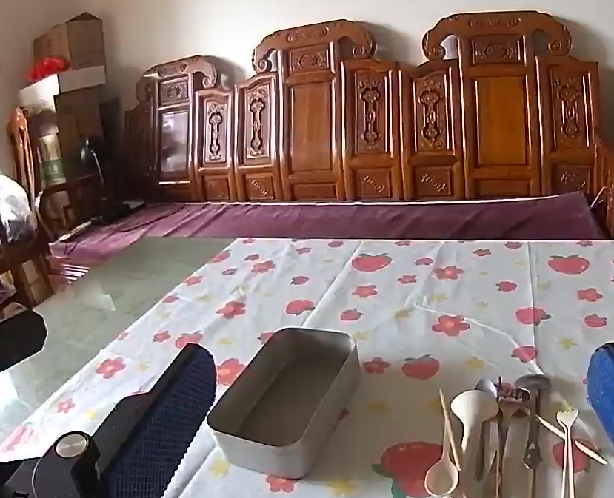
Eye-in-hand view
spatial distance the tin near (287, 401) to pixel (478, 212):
995 millimeters.
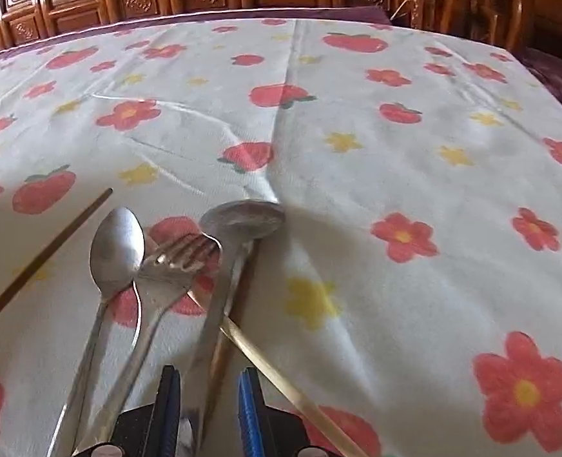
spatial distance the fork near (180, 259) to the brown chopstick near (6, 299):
98 millimeters.
